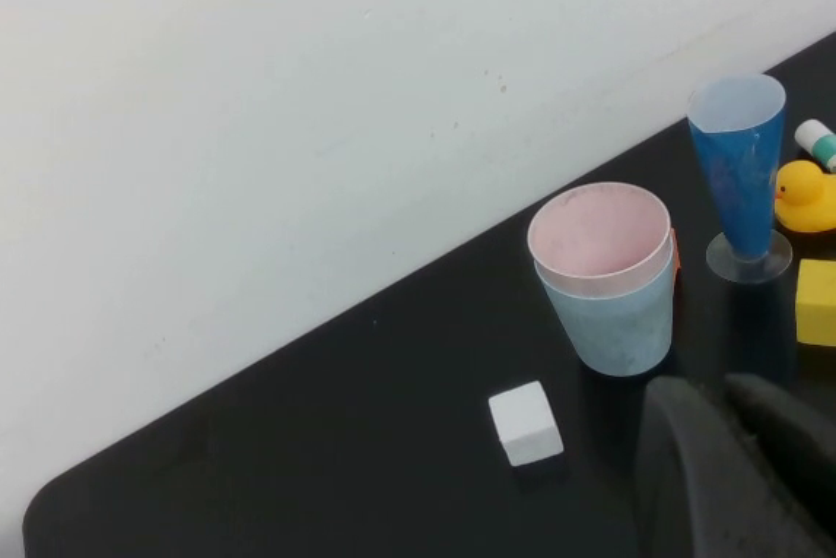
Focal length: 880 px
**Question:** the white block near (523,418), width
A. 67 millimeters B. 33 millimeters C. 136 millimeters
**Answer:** B

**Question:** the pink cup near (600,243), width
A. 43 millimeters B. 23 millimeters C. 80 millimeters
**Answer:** C

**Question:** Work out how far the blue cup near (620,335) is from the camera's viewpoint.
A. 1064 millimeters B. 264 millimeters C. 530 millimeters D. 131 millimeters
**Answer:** C

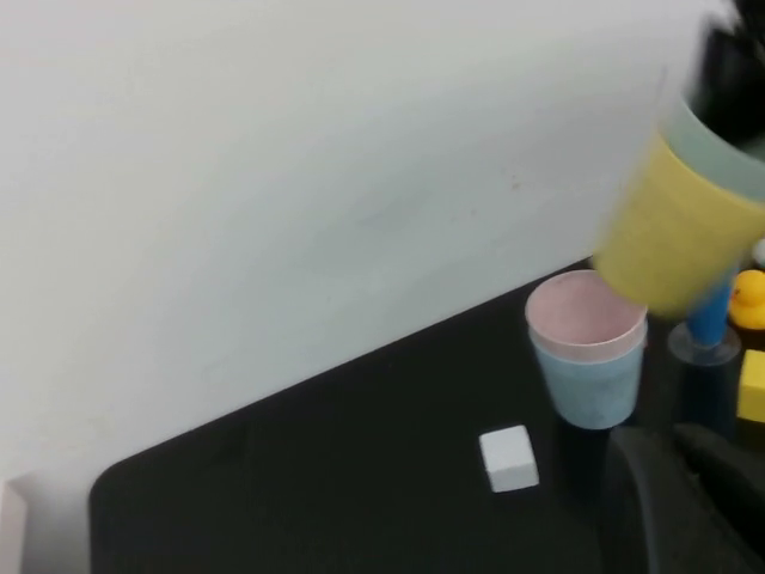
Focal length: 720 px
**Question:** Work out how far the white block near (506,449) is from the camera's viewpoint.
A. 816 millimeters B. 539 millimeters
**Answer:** B

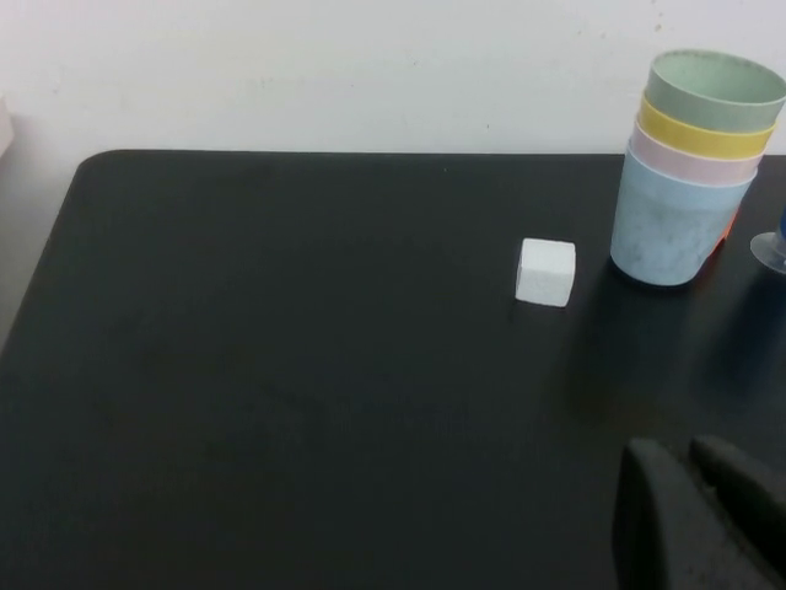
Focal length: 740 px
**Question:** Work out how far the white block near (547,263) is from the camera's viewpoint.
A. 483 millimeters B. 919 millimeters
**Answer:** A

